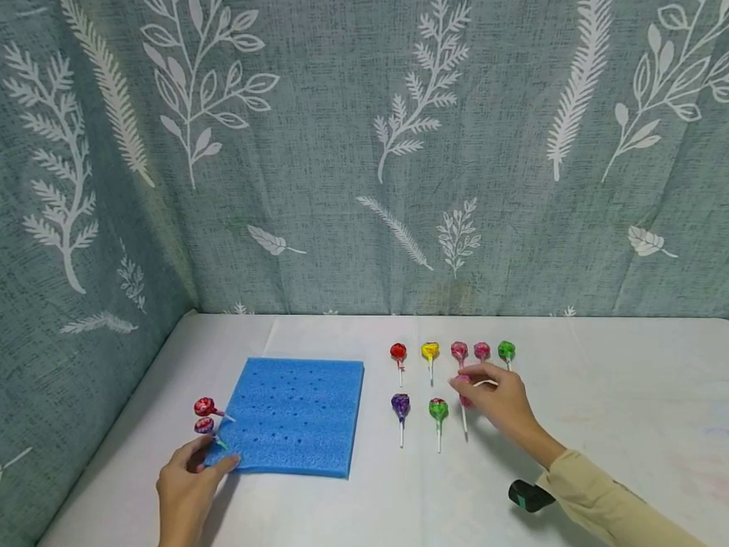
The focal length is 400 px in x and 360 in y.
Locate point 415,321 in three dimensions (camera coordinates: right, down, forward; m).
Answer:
(0.089, 0.094, 0.705)

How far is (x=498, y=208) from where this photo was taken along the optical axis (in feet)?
2.055

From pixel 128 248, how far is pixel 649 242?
80.6 centimetres

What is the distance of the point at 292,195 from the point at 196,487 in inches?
17.67

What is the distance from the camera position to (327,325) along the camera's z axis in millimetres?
730

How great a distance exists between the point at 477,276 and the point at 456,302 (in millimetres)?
69

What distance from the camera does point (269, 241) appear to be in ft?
2.238

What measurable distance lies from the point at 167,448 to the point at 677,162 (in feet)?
2.729

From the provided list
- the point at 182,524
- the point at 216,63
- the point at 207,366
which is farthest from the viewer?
the point at 207,366

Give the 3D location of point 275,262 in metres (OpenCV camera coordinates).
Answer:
(-0.154, -0.021, 0.710)

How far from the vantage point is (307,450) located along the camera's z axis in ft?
1.745

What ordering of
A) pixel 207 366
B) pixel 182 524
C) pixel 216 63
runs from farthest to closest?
pixel 207 366
pixel 216 63
pixel 182 524

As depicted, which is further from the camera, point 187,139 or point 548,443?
point 187,139

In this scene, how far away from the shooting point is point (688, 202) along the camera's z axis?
0.589 m

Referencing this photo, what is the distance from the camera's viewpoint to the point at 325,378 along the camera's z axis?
62.4 cm

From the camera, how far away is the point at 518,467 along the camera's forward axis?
50.1 centimetres

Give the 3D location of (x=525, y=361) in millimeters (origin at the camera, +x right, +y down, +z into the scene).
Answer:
(257, 156, 635)

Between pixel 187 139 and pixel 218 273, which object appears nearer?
pixel 187 139

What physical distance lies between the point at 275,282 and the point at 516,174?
45.3cm

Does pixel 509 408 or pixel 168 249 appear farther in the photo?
pixel 168 249

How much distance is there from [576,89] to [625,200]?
20.4cm

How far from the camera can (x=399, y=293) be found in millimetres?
720

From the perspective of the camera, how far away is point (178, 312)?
77.2 centimetres
